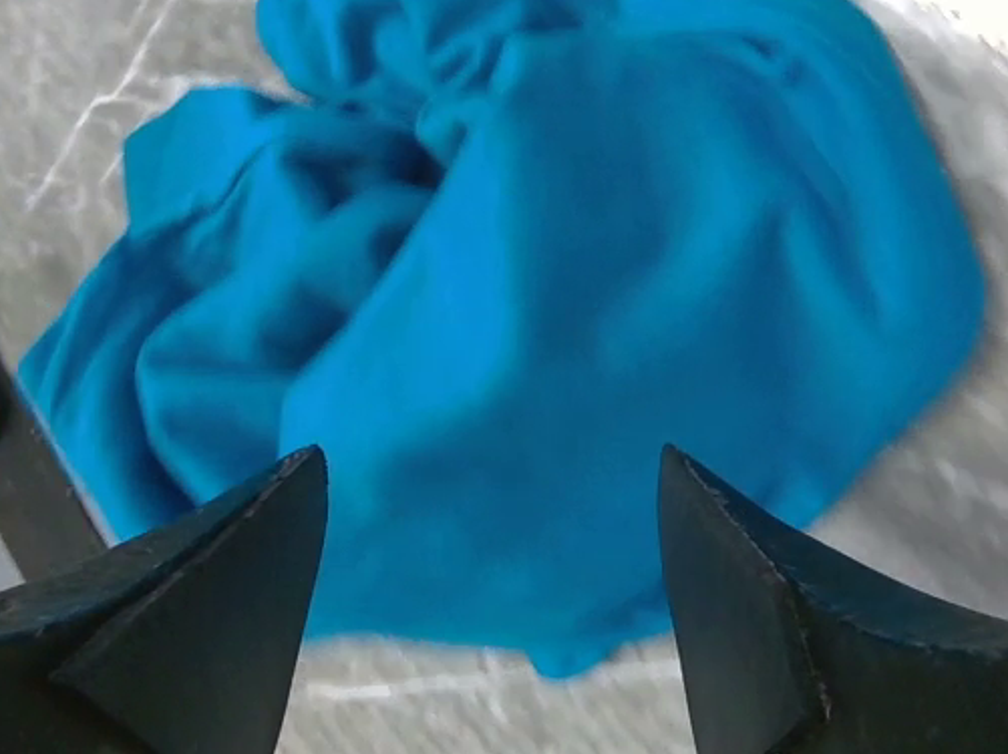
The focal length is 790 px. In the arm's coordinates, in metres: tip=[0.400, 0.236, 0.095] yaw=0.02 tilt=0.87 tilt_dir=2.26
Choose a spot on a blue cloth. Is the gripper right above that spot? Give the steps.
Blue cloth: at (606, 200)
Spot straight below the gripper: (525, 449)
Error right in the picture ≈ 0.011 m
Error up in the picture ≈ 0.049 m
Picture right, in the arm's axes = (cos(yaw), sin(yaw)) = (cos(0.02), sin(0.02)) = (1.000, 0.020)
Picture up, in the arm's axes = (-sin(yaw), cos(yaw)) = (-0.020, 1.000)
Move = error right × picture right + error up × picture up = 0.011 × (1.000, 0.020) + 0.049 × (-0.020, 1.000) = (0.010, 0.049) m
Target = tip + move = (0.400, 0.236) + (0.010, 0.049) = (0.410, 0.285) m
Distance to move = √(0.010² + 0.049²) = 0.050 m
Lined up (within 0.02 m)? 0.050 ≥ 0.02, so no
